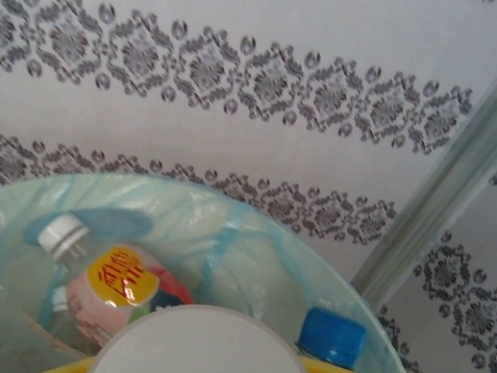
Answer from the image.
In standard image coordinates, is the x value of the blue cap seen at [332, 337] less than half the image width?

no

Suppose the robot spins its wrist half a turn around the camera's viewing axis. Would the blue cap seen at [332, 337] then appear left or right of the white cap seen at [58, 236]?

left

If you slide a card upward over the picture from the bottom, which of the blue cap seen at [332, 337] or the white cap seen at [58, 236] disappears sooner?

the blue cap

